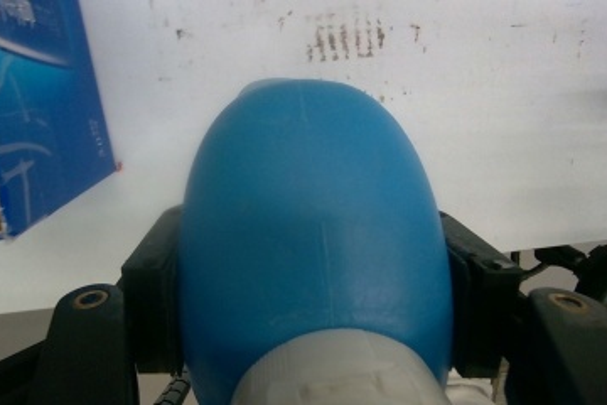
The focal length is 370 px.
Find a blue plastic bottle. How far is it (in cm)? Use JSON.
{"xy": [312, 253], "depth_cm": 6.8}
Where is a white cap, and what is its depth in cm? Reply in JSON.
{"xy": [338, 367], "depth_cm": 5.5}
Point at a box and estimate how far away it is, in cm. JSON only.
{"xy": [10, 154], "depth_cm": 19.8}
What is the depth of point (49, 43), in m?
0.249
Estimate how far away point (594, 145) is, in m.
0.383
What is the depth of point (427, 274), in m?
0.073
